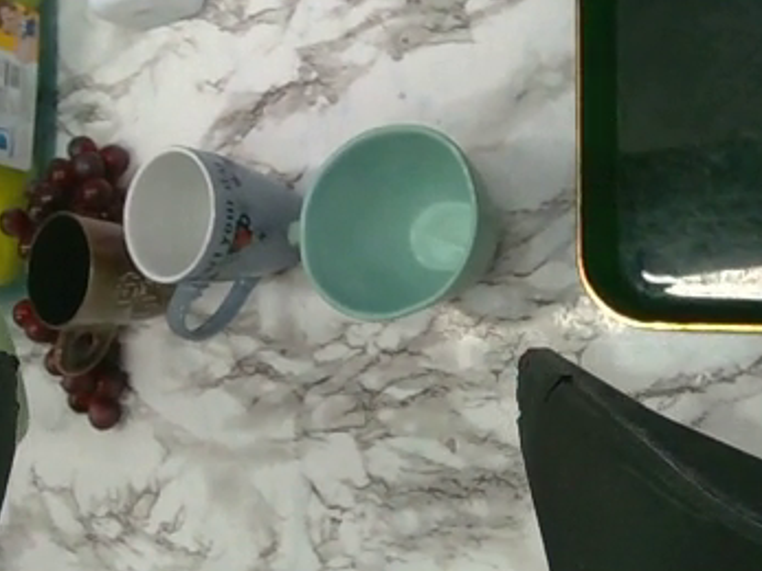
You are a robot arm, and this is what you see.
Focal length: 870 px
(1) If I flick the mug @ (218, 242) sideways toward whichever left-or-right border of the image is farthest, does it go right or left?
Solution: right
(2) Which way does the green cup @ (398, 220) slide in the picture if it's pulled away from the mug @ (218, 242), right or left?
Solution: right
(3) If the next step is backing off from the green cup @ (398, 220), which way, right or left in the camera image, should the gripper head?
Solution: left
